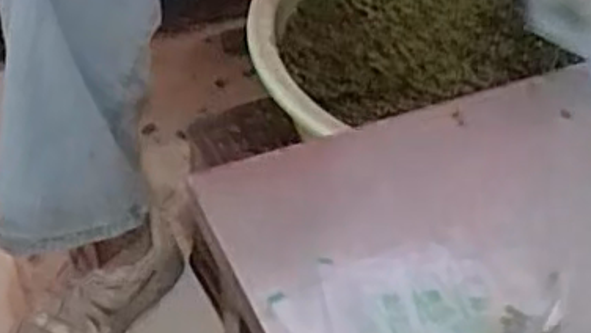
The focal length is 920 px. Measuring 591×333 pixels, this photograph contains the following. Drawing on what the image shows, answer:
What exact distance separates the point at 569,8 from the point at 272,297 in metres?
0.34

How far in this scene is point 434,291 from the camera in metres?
0.56

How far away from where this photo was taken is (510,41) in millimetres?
925

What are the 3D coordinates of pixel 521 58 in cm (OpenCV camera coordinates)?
(22.6, -10.7, 91.3)

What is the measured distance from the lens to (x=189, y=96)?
55.81 inches

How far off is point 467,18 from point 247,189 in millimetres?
441

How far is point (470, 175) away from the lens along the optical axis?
2.075 ft

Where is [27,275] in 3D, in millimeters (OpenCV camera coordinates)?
(-329, 135, 1145)

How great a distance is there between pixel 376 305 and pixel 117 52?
439mm

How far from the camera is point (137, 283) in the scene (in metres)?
1.05

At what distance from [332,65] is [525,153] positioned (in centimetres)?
28.6

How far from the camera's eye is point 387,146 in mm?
648

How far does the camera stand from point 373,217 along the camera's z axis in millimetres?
604

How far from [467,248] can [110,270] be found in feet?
1.71

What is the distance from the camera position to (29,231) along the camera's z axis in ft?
2.95

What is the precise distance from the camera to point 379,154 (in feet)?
2.11

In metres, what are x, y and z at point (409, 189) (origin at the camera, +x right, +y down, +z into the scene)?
(0.078, 0.016, 0.622)

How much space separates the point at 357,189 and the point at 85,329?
0.47 metres
